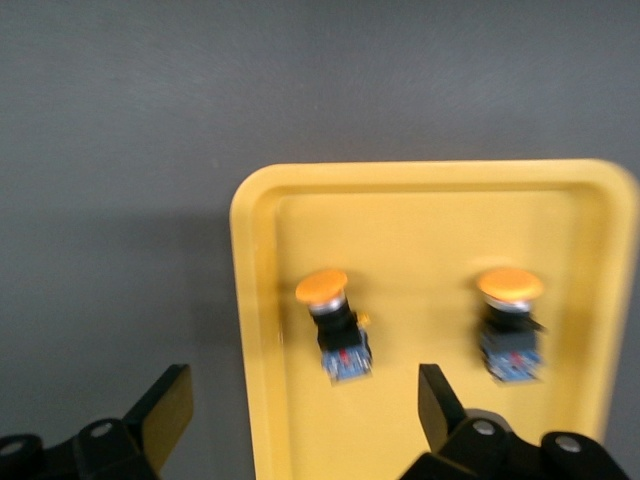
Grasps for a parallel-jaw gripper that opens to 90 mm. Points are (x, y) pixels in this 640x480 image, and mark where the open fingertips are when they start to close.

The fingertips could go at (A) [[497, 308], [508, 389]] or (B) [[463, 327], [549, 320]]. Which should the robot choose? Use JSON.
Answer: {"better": "B", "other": "finger_hits_object"}

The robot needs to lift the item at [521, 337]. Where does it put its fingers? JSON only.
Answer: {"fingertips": [[465, 325], [547, 315]]}

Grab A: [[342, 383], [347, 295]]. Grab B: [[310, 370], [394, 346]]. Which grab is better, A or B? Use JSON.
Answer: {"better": "B", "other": "finger_hits_object"}

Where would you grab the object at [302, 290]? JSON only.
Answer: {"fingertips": [[304, 327], [376, 308]]}

